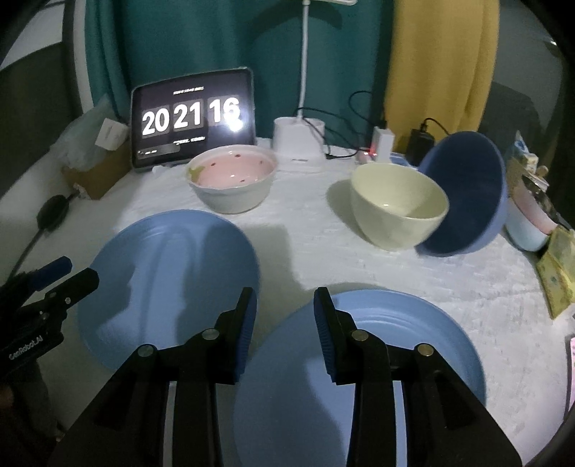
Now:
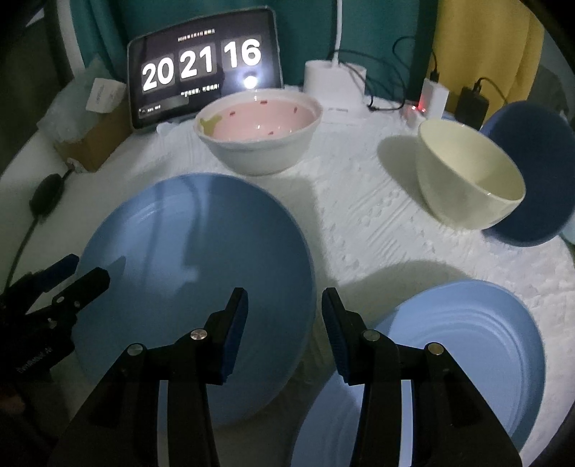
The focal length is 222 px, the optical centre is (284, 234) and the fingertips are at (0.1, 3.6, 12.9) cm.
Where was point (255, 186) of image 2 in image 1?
[226, 221]
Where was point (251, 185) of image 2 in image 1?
[223, 219]
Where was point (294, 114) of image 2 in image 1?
[259, 166]
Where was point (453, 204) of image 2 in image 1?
[377, 228]
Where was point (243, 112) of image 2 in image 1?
[221, 163]
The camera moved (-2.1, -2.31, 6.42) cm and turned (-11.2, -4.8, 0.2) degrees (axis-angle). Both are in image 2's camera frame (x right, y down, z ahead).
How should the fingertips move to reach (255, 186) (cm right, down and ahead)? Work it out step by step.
In image 1: (226, 221)
Lens distortion: too large to triangulate
Estimated depth ~ 15.8 cm
Right of the camera = (x - centre x) * depth / focal length = (255 - 284) * 15.8 / 222 = -2.1 cm
Down from the camera = (y - centre y) * depth / focal length = (186 - 234) * 15.8 / 222 = -3.4 cm
From the fingertips = (right, down, depth) - fingertips = (-2.1, -3.4, 15.8) - (0.1, 3.6, 12.9) = (-2.2, -7.0, 2.9) cm
Would closing now pinch that exact spot? no
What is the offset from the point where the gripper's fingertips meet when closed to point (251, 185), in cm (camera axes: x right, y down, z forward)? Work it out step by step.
In image 1: (223, 219)
Lens distortion: too large to triangulate
Estimated depth ~ 16.0 cm
Right of the camera ~ -2.5 cm
Down from the camera ~ -3.7 cm
From the fingertips = (right, down, depth) - fingertips = (-2.5, -3.7, 16.0) - (0.1, 3.6, 12.9) = (-2.6, -7.3, 3.1) cm
Would closing now pinch that exact spot? no
